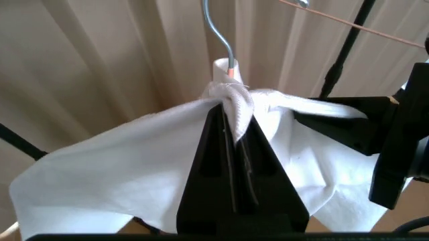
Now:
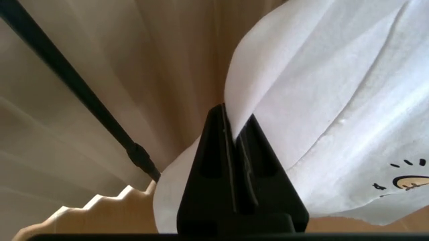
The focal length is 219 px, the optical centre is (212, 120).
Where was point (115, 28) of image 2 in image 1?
[40, 49]
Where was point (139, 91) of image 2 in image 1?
[78, 104]
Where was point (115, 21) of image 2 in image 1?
[39, 43]
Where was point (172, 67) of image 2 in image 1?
[108, 83]
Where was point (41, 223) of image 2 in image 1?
out of view
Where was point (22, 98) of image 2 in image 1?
out of view
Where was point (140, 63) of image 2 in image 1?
[73, 79]
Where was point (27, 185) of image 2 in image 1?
out of view
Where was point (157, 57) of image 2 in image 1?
[89, 74]
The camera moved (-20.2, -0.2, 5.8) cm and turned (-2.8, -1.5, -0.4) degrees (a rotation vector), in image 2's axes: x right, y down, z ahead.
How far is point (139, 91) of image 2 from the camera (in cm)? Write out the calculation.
In image 1: (78, 104)
Lens distortion: small
Without the rotation = (78, 104) rotated by (2.8, 1.5, 0.4) degrees = (85, 93)
Disparity in x = 85 - 139 = -54 px
Pixels from centre = 85 - 212 = -127 px
Depth = (focal length · move right - pixels from centre · move ahead) / disparity = (219 · (-20.2) - (-127) · 5.8) / (-54) = (-4423.8 - (-736.6)) / (-54) = -3687.2 / (-54) = 68.3 cm
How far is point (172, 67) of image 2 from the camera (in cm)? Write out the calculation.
In image 1: (108, 83)
Lens distortion: small
Without the rotation = (108, 83) rotated by (2.8, 1.5, 0.4) degrees = (114, 72)
Disparity in x = 114 - 172 = -58 px
Pixels from centre = 114 - 212 = -98 px
Depth = (focal length · move right - pixels from centre · move ahead) / disparity = (219 · (-20.2) - (-98) · 5.8) / (-58) = (-4423.8 - (-568.4)) / (-58) = -3855.4 / (-58) = 66.5 cm
